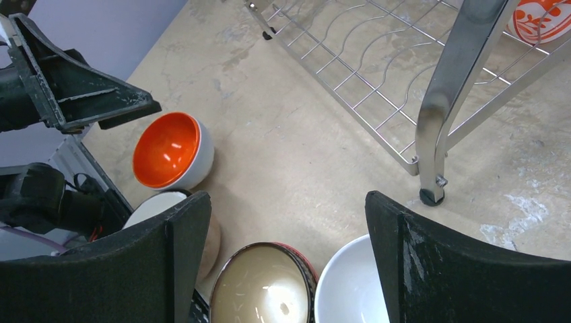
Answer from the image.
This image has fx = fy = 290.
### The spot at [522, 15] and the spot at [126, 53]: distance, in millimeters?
~744 mm

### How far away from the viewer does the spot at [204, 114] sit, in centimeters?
~50.3 cm

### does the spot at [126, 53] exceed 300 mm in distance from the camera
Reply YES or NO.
YES

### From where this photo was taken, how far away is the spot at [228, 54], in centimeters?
~53.8 cm

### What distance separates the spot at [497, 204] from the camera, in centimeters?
~27.0 cm

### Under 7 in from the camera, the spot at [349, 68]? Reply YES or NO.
NO

